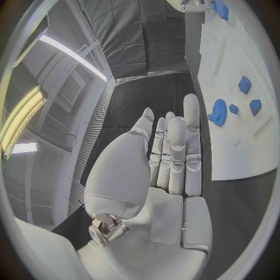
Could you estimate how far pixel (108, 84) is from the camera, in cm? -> ~155.1 cm
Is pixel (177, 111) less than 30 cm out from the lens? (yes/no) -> No
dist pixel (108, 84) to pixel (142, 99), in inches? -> ~43.3 in
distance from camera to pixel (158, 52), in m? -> ~0.816 m
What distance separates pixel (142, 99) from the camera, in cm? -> ~99.5 cm
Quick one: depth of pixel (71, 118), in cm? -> ~170.4 cm
